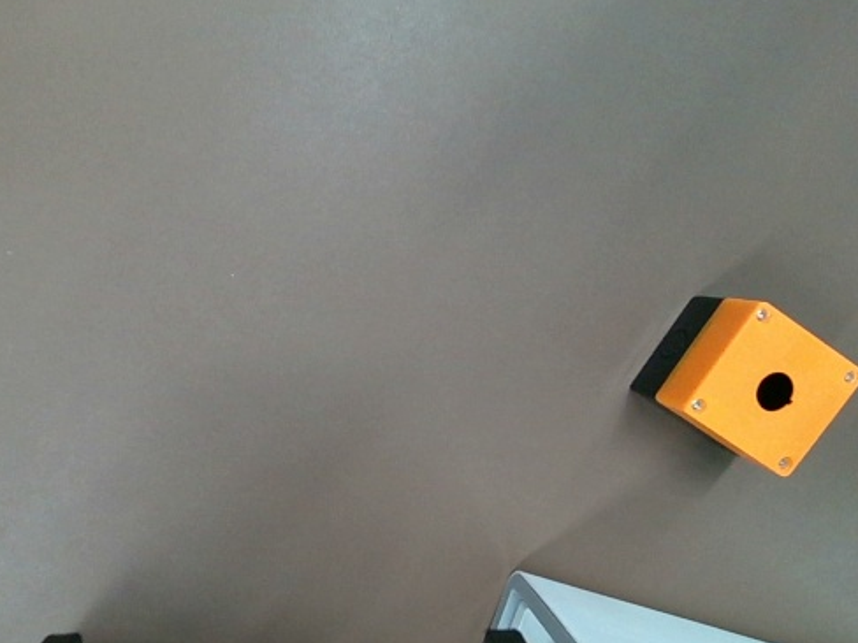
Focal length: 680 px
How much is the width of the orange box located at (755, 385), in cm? 8.5 centimetres.
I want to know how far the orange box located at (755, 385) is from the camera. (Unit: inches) 14.4 inches.
